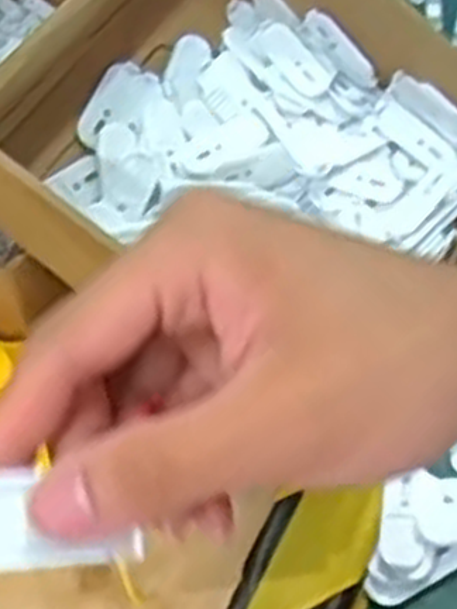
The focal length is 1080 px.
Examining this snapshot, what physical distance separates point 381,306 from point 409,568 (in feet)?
0.83

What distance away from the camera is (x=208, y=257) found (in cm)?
24.5

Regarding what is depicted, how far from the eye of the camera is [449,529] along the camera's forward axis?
1.563 ft

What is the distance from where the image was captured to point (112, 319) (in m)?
0.25

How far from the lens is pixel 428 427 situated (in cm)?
24.3

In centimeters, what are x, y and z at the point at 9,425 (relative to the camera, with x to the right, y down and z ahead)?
(-4.9, 2.7, 24.7)

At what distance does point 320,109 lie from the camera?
1.755 ft

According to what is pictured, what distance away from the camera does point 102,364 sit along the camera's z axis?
0.25 metres

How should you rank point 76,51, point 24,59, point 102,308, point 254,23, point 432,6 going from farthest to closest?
point 432,6
point 254,23
point 76,51
point 24,59
point 102,308

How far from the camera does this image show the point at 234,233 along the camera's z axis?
246 mm

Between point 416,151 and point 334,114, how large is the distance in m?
0.05

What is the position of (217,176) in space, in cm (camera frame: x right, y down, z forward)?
(-0.5, -6.1, 50.9)

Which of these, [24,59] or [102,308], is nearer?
[102,308]

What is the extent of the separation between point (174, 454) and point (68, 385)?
0.113 ft

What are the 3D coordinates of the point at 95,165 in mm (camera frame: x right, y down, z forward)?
(-62, -65, 505)

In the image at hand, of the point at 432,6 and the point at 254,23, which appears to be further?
the point at 432,6

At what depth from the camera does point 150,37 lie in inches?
21.35

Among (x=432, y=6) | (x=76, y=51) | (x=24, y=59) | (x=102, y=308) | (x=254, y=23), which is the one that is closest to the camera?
(x=102, y=308)

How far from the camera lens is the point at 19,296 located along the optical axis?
49.9cm

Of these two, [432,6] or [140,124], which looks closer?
[140,124]

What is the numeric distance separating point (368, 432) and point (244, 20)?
1.209 feet

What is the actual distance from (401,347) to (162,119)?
30.6cm

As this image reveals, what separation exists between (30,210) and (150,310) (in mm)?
203
